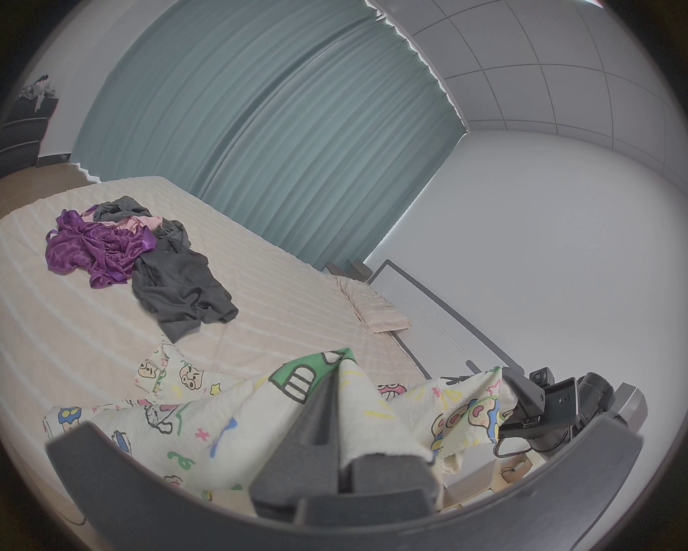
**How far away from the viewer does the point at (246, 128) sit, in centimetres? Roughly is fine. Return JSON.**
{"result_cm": 108}

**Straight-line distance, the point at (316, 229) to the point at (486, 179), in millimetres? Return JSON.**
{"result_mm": 1710}

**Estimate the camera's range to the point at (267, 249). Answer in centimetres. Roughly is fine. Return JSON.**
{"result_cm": 116}

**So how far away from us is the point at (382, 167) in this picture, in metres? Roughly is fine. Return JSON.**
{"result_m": 1.65}

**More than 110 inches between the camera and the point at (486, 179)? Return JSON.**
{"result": false}

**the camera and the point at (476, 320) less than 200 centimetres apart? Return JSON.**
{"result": true}

